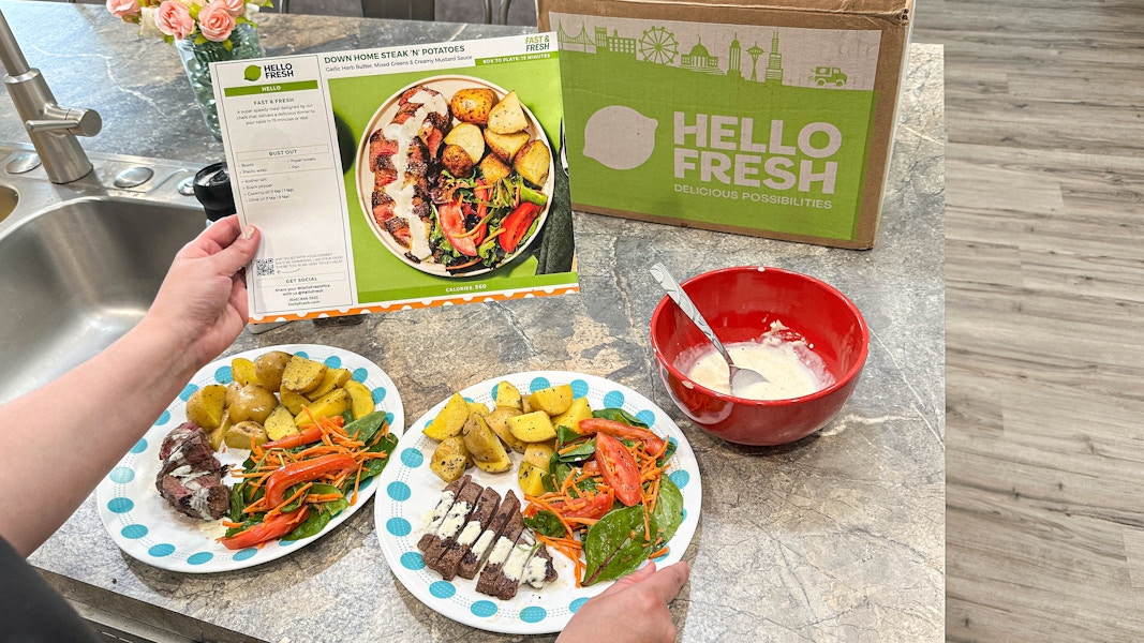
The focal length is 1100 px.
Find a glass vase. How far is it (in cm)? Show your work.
Position in the image: (216, 55)
Endpoints: (203, 119), (239, 23)
Span in the image = √((239 - 203)² + (119 - 23)²) = 103 px
Physical span ≈ 11.4 cm
Depth = focal length · physical span / span in the image = 1100 · 11.4 / 103 = 121.7 cm
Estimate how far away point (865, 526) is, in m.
0.844
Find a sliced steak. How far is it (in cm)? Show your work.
Position in the image: (466, 535)
Endpoints: (441, 576), (495, 490)
Span in the image = √((495 - 441)² + (576 - 490)²) = 102 px
Physical span ≈ 7.6 cm
Depth = focal length · physical span / span in the image = 1100 · 7.6 / 102 = 82.0 cm
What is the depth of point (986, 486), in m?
1.515
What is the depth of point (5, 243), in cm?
122.1
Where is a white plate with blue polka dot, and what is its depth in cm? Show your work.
Position in the image: (427, 488)
Endpoints: (388, 561), (685, 439)
Span in the image = √((685 - 388)² + (561 - 439)²) = 321 px
Physical span ≈ 24.6 cm
Depth = focal length · physical span / span in the image = 1100 · 24.6 / 321 = 84.3 cm
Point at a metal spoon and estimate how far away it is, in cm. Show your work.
Position in the image: (693, 314)
Endpoints: (654, 266), (749, 387)
Span in the image = √((749 - 654)² + (387 - 266)²) = 154 px
Physical span ≈ 13.1 cm
Depth = focal length · physical span / span in the image = 1100 · 13.1 / 154 = 93.6 cm
